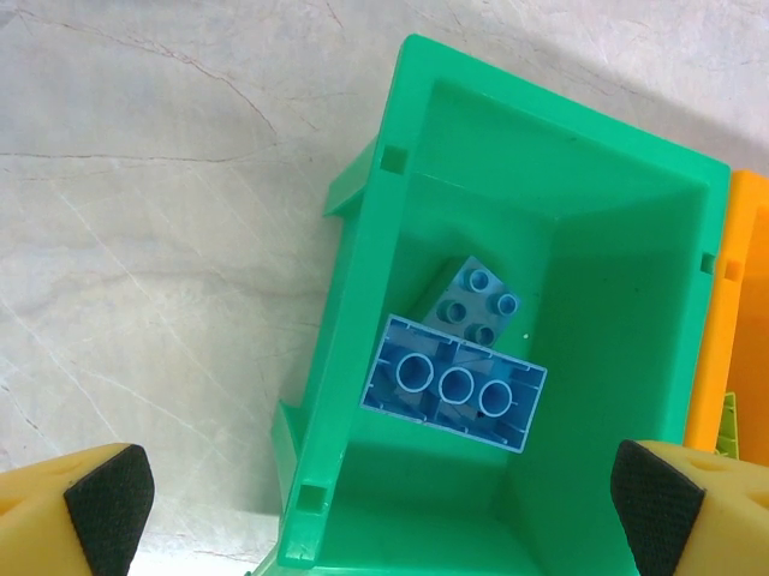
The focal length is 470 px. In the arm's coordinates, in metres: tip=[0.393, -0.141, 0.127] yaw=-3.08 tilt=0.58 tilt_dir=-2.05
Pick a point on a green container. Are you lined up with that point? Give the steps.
Green container: pixel (626, 312)
Where the gripper would land: (344, 431)
Error right in the picture ≈ 0.112 m
Error up in the picture ≈ 0.028 m
Picture right, in the arm's axes = (cos(yaw), sin(yaw)) = (cos(-3.08), sin(-3.08)) = (-0.998, -0.062)
Picture up, in the arm's axes = (-sin(yaw), cos(yaw)) = (0.062, -0.998)
Move = error right · picture right + error up · picture up = 0.112 · (-0.998, -0.062) + 0.028 · (0.062, -0.998) = (-0.110, -0.035) m
New position = tip + move = (0.393, -0.141) + (-0.110, -0.035) = (0.283, -0.176) m
Distance to move = √((-0.110)² + (-0.035)²) = 0.115 m
Lined up (within 0.02 m)? 0.115 ≥ 0.02, so no
